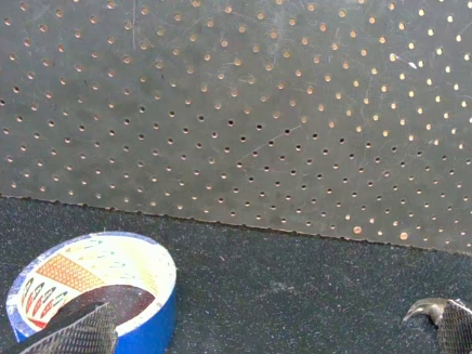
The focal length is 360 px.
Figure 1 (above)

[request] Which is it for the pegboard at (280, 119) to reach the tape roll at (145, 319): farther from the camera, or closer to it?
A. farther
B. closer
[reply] B
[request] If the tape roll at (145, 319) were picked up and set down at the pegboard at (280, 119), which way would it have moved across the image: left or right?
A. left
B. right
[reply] B
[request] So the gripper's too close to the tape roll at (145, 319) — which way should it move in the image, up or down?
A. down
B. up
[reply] B
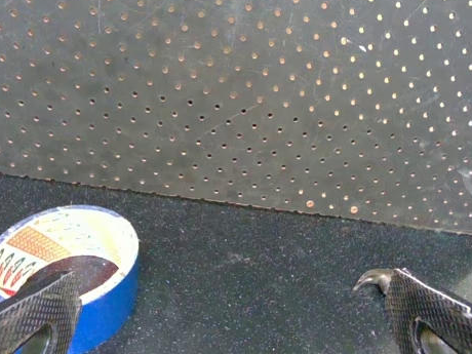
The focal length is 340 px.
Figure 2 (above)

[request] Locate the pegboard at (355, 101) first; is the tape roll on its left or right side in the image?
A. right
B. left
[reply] B
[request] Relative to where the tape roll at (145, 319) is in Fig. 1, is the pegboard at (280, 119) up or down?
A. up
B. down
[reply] A
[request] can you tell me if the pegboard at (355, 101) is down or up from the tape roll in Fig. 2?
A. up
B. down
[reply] A
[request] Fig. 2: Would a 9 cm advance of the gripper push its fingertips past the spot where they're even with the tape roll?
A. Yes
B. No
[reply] B
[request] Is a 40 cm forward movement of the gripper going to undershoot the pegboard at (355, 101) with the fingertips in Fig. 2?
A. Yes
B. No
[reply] B
